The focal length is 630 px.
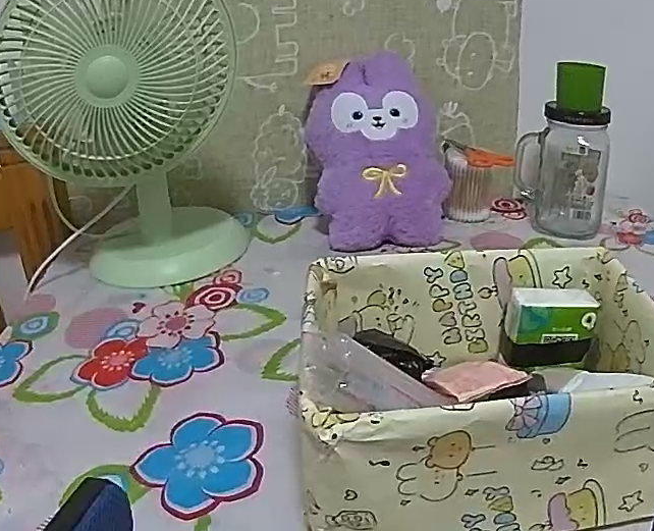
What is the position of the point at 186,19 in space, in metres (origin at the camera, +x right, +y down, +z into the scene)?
(-0.117, -0.201, 0.477)

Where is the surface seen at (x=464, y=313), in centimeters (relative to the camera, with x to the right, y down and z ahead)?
(8.8, 3.1, 39.5)

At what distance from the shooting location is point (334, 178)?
637mm

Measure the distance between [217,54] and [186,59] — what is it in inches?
1.32

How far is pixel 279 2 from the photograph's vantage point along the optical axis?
0.669 m

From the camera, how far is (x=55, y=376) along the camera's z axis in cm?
46.3

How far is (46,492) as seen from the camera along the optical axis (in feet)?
1.131

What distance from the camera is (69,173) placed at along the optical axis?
0.521 meters

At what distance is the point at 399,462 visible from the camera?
0.258 metres

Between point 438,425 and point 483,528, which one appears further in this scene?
point 483,528

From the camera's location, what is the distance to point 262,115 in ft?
2.372

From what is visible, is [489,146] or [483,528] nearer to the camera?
[483,528]

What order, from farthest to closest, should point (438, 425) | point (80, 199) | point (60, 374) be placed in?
point (80, 199) → point (60, 374) → point (438, 425)

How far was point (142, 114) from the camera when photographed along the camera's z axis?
493 millimetres

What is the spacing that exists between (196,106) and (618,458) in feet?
1.381

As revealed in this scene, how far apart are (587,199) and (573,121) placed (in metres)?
0.087

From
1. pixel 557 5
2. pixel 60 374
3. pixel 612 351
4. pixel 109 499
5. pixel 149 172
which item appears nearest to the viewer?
pixel 109 499

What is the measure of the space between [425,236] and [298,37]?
27.3 cm

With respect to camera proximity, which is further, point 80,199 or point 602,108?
point 80,199

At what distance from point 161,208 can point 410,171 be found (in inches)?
10.14

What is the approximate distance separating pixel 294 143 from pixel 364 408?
0.517 meters

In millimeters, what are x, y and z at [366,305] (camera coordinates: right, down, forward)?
(25, 25, 393)

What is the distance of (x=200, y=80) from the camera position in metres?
0.504
